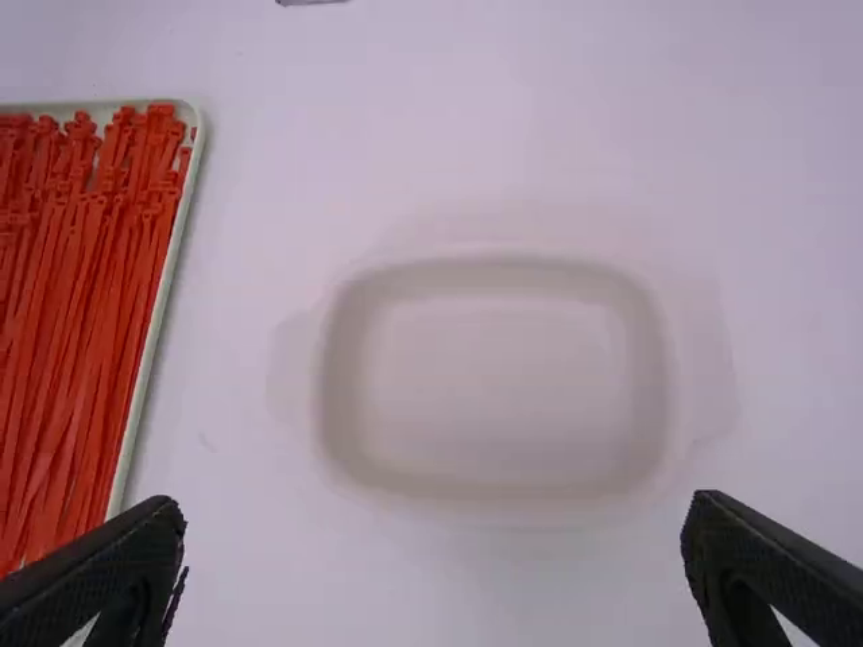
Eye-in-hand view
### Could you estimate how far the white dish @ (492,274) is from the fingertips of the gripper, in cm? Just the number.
22.8

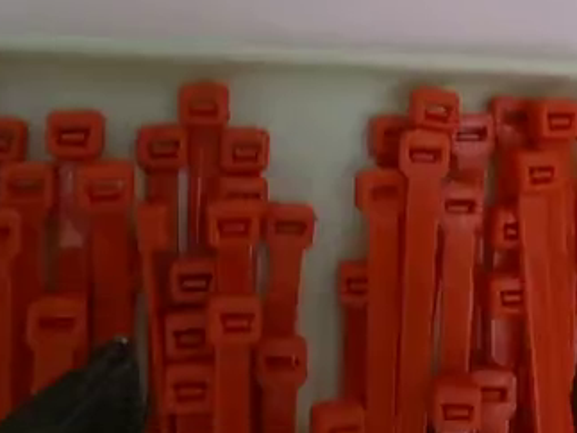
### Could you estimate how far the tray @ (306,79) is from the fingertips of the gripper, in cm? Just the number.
6.2

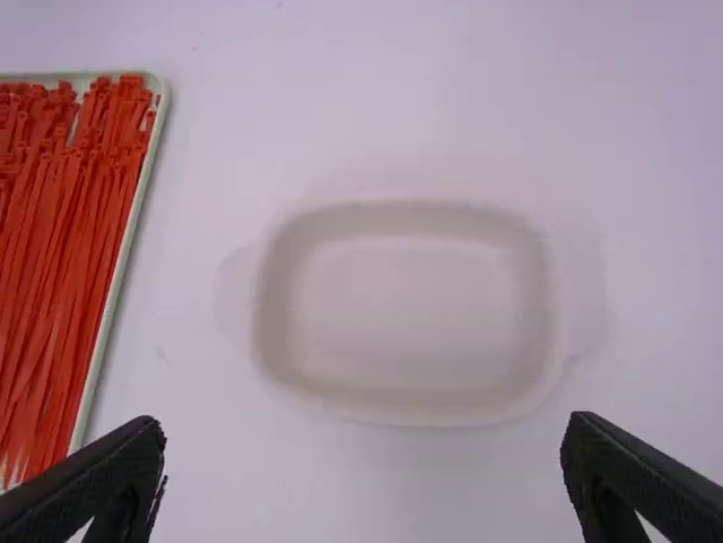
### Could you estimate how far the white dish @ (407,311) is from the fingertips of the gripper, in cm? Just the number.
21.7

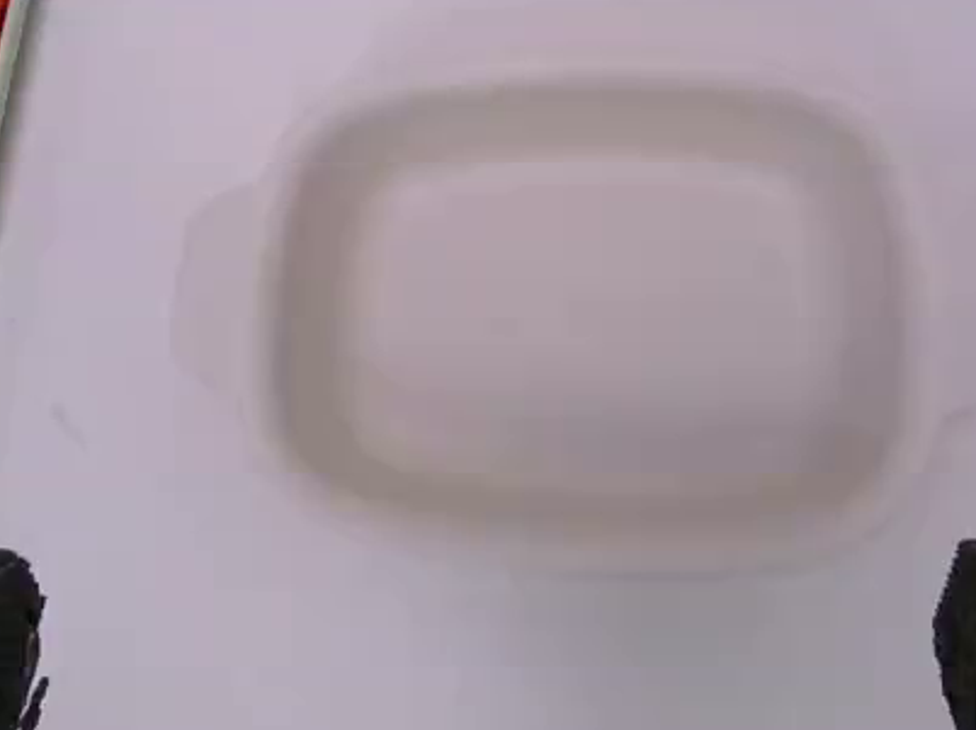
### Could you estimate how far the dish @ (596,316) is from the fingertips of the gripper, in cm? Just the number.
21.5

